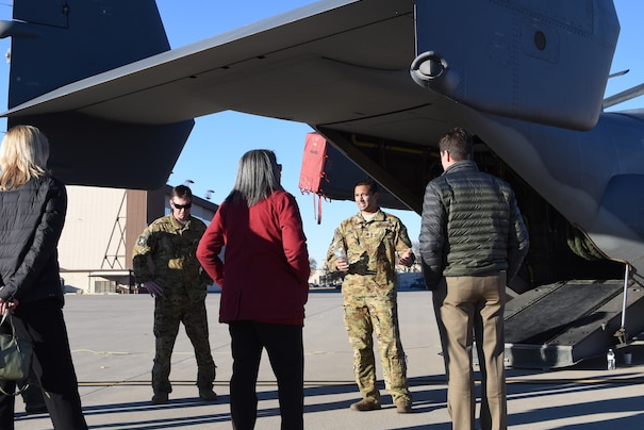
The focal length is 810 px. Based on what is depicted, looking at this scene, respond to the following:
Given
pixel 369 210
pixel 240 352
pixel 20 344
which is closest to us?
pixel 20 344

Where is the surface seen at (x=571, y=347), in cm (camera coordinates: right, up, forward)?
(241, -127, 804)

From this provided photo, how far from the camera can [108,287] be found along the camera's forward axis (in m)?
44.2

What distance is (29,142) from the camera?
156 inches

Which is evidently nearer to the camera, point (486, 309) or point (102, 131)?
point (486, 309)

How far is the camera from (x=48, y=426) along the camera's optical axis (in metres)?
5.80

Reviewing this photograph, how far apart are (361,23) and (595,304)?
198 inches

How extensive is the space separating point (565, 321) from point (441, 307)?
4.28m

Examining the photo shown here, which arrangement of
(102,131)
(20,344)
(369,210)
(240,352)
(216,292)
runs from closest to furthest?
(20,344) < (240,352) < (369,210) < (102,131) < (216,292)

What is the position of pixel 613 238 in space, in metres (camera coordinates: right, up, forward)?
(3.12, -0.25, 8.79)

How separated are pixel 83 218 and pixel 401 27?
44.5 m

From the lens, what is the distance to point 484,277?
4635mm

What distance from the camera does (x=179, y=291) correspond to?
269 inches

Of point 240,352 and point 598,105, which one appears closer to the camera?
point 240,352

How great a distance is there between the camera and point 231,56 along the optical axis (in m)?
5.93

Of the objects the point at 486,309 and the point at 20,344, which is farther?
the point at 486,309

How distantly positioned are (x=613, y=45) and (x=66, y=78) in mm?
4940

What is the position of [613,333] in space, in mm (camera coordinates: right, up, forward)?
(3051, -1231, 8694)

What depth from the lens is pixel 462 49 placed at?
5141 millimetres

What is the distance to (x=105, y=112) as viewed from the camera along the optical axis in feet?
24.4

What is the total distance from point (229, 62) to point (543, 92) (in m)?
2.33

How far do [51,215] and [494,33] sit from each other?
3.17 metres

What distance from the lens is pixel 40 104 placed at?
7.02 metres
